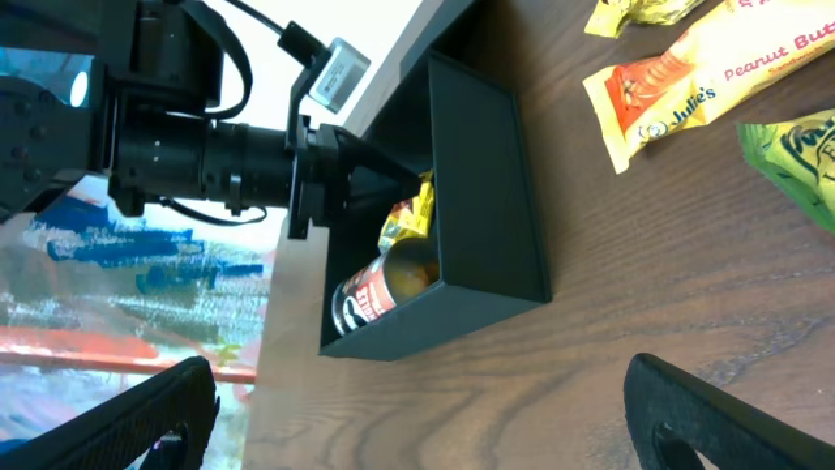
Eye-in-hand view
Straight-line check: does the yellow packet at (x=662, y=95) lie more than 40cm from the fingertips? No.
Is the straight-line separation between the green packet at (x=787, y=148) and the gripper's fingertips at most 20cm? Yes.
